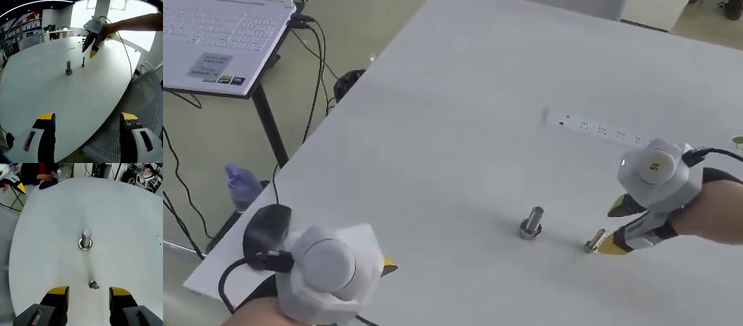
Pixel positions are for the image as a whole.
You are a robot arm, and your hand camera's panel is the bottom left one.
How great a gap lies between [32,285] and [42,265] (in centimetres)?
6.6

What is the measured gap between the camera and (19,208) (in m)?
0.297

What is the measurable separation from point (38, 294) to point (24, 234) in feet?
0.661

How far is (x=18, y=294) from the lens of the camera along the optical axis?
0.554 ft

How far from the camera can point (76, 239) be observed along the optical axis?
9.30 inches

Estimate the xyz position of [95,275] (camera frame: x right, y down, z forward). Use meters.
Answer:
(0.036, 0.079, 0.198)

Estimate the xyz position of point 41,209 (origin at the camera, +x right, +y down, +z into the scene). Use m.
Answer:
(-0.158, -0.140, 0.288)

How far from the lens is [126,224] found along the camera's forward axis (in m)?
0.264

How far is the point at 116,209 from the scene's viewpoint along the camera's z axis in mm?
292

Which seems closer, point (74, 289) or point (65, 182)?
point (74, 289)

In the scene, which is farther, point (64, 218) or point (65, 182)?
point (65, 182)

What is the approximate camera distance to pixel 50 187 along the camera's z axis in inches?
14.10

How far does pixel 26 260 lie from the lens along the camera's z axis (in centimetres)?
21.1

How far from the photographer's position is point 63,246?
0.748ft

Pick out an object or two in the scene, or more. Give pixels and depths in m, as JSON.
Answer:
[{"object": "small bolt", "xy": [93, 284], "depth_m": 0.184}, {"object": "large bolt", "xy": [86, 239], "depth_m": 0.175}]

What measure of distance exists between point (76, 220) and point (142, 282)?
0.288 metres

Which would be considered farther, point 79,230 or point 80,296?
point 79,230

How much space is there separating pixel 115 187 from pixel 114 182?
0.090 metres
